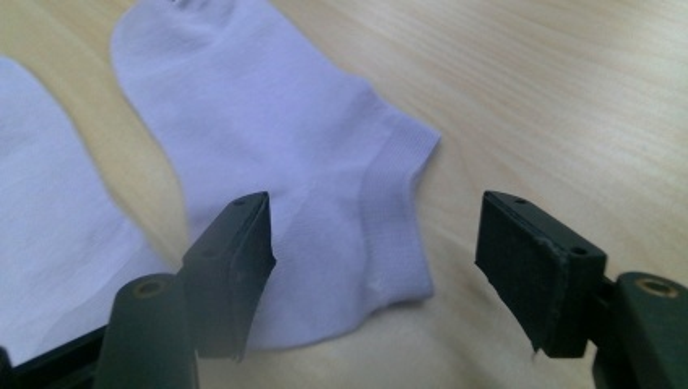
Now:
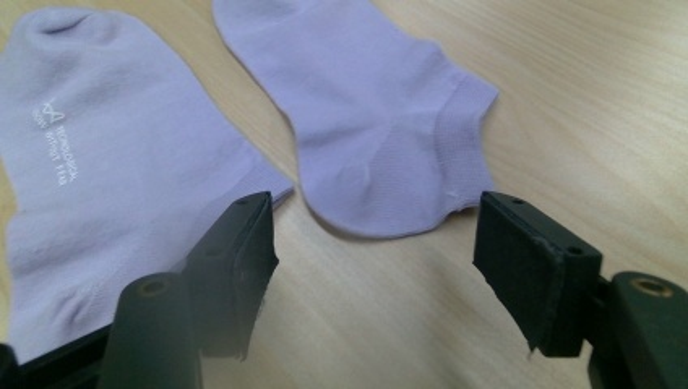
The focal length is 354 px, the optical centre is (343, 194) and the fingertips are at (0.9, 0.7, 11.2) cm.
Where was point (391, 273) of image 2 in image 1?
out of view
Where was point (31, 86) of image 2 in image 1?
out of view
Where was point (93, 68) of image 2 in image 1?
out of view
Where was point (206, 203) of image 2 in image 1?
[62, 314]
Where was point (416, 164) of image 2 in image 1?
[336, 241]
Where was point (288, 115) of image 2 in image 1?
[181, 182]
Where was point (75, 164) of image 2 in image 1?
out of view
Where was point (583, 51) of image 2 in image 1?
[540, 78]
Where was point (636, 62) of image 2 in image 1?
[600, 90]
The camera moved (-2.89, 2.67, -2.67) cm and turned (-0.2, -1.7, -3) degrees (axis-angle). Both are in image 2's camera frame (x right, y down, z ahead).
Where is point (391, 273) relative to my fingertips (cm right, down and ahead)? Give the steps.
Match in image 1: out of view, so can't triangulate
Estimated depth ≈ 12.1 cm
Right of the camera = (x − centre x) × depth / focal length = (391 − 343) × 12.1 / 354 = 1.6 cm
Down from the camera = (y − centre y) × depth / focal length = (273 − 194) × 12.1 / 354 = 2.7 cm
From the fingertips = (right, down, depth) − fingertips = (1.6, 2.7, 12.1) − (0.9, 0.7, 11.2) = (0.7, 2.0, 0.9) cm
Between the fingers? no
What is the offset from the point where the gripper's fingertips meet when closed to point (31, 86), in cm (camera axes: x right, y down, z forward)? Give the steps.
Match in image 1: out of view, so can't triangulate
Estimated depth ≈ 16.2 cm
Right of the camera = (x − centre x) × depth / focal length = (31 − 343) × 16.2 / 354 = -14.3 cm
Down from the camera = (y − centre y) × depth / focal length = (86 − 194) × 16.2 / 354 = -4.9 cm
From the fingertips = (right, down, depth) − fingertips = (-14.3, -4.9, 16.2) − (0.9, 0.7, 11.2) = (-15.2, -5.6, 5.0) cm
Between the fingers? no
